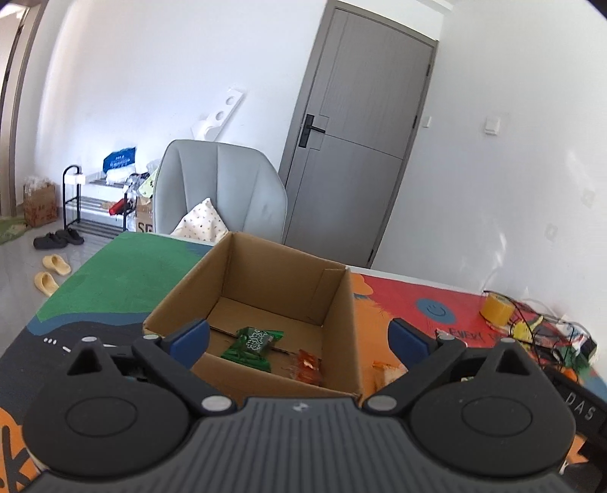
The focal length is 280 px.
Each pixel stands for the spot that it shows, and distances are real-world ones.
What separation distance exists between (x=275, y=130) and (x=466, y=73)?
1.289 metres

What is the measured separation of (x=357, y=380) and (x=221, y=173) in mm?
855

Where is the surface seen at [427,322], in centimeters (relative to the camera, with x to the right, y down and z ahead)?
(23.2, 12.4, 46.5)

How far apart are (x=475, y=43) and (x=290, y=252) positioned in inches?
70.43

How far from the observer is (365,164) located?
187.6 centimetres

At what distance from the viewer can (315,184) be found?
1.910 m

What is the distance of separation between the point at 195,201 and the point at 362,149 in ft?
4.494

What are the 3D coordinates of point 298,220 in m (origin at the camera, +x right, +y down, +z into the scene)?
(-0.005, -0.241, 2.005)

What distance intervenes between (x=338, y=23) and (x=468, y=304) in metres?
1.885

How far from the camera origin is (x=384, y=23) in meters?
1.429

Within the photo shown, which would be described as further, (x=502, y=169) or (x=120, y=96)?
(x=120, y=96)

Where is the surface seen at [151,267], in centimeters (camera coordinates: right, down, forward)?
(-23.2, 2.2, 40.2)

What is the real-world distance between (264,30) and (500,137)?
1.555 m

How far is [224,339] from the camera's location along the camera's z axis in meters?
0.300

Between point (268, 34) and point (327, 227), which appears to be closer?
point (268, 34)

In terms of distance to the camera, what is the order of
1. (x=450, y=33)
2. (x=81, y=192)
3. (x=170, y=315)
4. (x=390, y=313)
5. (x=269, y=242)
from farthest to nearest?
(x=81, y=192), (x=450, y=33), (x=390, y=313), (x=269, y=242), (x=170, y=315)

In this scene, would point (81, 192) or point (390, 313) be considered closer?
point (390, 313)

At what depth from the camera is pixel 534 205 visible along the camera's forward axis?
0.773m

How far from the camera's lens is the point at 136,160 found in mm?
1703

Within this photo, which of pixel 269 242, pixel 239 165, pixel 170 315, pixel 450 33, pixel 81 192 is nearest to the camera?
pixel 170 315

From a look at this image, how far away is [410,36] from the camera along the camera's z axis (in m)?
1.474

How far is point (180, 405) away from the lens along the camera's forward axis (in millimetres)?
56

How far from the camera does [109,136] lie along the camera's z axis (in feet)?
5.241
